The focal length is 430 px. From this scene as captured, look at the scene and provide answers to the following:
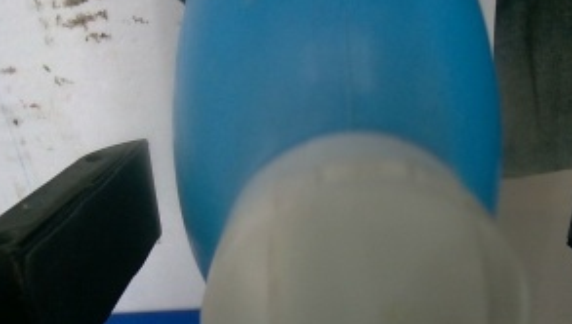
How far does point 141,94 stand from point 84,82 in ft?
0.111

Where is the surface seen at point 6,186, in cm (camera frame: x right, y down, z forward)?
(-18.0, 1.5, 29.0)

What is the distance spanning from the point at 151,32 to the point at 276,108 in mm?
195

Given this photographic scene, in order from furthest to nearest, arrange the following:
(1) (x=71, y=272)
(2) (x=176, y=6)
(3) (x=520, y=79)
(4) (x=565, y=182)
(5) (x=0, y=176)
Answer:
1. (4) (x=565, y=182)
2. (3) (x=520, y=79)
3. (5) (x=0, y=176)
4. (2) (x=176, y=6)
5. (1) (x=71, y=272)

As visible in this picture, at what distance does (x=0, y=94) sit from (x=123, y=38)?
0.086 metres

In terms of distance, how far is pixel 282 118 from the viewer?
8.1cm

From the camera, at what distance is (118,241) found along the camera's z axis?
0.081m

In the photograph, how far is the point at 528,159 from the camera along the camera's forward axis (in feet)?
1.441

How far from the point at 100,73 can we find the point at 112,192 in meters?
0.205

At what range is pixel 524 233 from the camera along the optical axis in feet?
3.290

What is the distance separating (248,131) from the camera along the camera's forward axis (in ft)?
0.271

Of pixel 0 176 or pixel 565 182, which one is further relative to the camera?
pixel 565 182

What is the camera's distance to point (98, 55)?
25.5cm

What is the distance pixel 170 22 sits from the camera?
0.805 ft

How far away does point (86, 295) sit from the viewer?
74 mm

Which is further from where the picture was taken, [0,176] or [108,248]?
[0,176]

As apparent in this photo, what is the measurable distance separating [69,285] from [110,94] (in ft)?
0.709

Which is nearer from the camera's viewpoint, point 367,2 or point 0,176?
point 367,2

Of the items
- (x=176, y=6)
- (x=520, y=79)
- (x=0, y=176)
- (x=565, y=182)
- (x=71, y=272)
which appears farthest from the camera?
(x=565, y=182)

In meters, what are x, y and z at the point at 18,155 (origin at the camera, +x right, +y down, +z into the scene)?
(-0.169, -0.005, 0.282)

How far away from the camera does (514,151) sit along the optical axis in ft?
1.433

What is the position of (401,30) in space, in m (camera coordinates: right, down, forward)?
(0.022, -0.025, 0.079)

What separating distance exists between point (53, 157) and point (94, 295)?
236 millimetres
